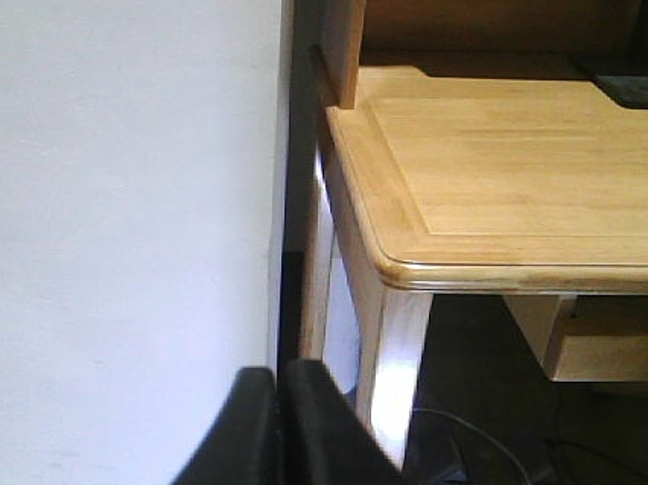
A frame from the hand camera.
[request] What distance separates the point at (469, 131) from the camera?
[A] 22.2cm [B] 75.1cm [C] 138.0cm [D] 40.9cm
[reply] B
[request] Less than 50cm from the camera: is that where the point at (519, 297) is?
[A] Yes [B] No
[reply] B
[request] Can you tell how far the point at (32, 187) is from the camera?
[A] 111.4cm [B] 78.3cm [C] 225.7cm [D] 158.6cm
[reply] B
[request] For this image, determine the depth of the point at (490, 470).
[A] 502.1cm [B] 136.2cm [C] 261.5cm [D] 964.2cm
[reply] B
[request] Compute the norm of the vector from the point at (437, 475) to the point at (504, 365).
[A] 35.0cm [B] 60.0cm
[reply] A
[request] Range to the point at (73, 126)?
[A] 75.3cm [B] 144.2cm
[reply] A
